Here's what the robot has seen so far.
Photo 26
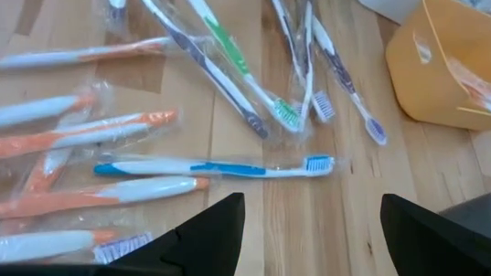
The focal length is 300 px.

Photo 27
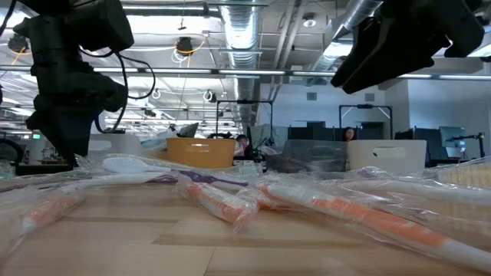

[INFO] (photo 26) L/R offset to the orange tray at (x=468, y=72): 20.7 cm to the right.
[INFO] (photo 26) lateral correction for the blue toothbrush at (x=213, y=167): Left.
